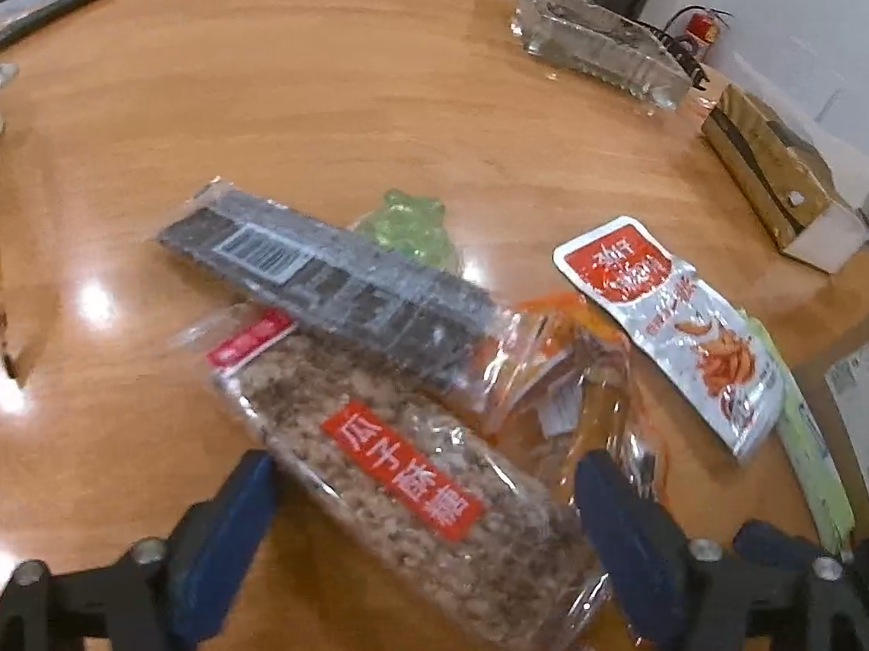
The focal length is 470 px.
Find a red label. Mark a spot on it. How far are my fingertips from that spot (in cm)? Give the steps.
Where the fingertips would meet: at (426, 453), depth ≈ 13.1 cm
Red label: at (375, 446), depth ≈ 11.6 cm
Forward = object depth - fingertip depth = 11.6 - 13.1 = -1.5 cm
Right of the fingertips ≈ -1.3 cm
Down from the fingertips ≈ -0.5 cm
Straight-line distance = sqrt(forward^2 + right^2 + down^2) = sqrt((-1.5)^2 + (-1.3)^2 + (-0.5)^2) = 2.0 cm
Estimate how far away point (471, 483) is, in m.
0.115
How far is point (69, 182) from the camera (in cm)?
15.8
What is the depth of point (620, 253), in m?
0.208
